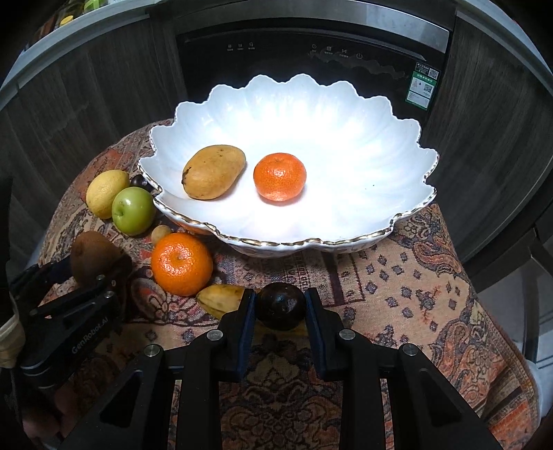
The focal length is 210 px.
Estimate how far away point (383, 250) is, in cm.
17.2
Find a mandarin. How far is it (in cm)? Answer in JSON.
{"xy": [280, 177], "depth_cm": 16.9}
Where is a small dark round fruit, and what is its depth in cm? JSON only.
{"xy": [281, 304], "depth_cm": 10.4}
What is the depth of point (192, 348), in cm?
6.6
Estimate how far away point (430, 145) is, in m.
0.31
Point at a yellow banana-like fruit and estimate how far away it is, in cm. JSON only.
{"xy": [221, 299], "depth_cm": 13.4}
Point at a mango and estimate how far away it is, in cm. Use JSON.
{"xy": [213, 171], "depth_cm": 17.1}
